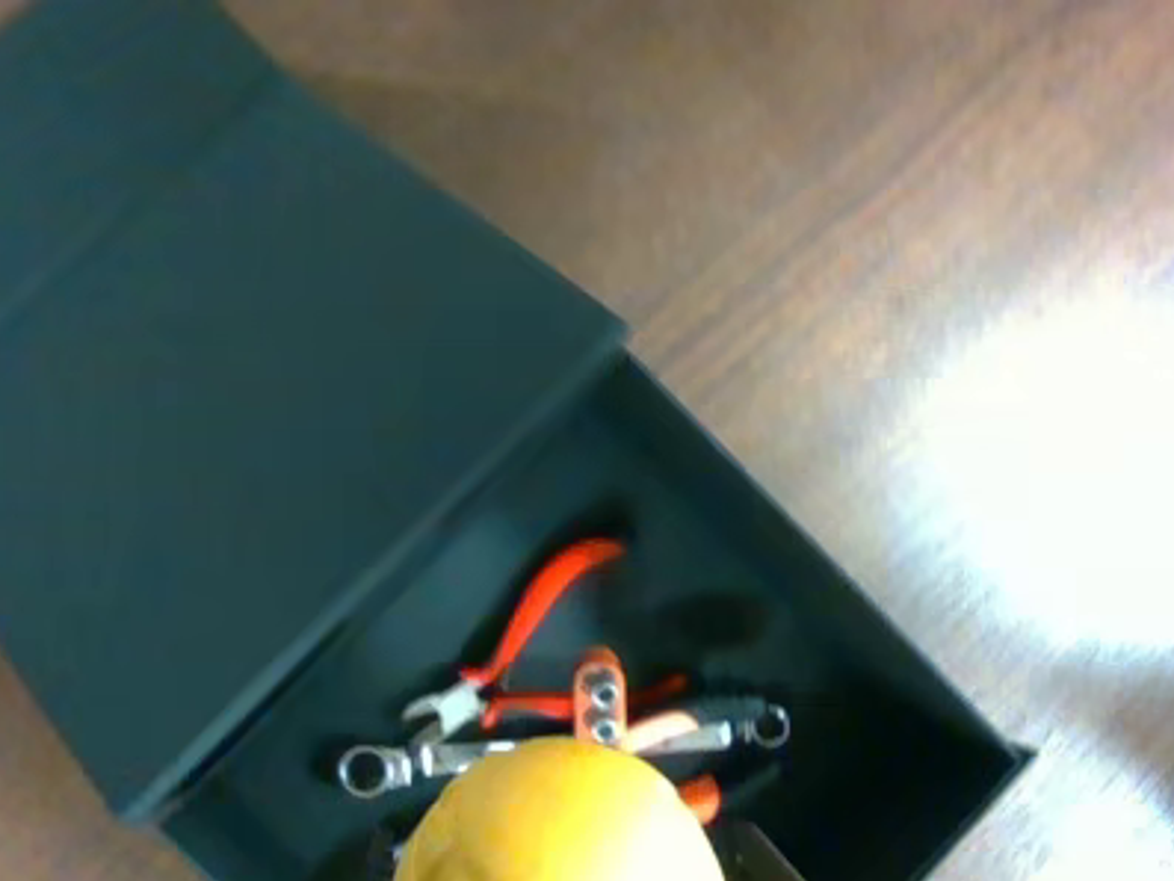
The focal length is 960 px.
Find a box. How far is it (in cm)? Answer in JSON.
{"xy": [243, 412], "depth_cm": 30.0}
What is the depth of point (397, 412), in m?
0.29
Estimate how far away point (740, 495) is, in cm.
30.8
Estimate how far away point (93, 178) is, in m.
0.35
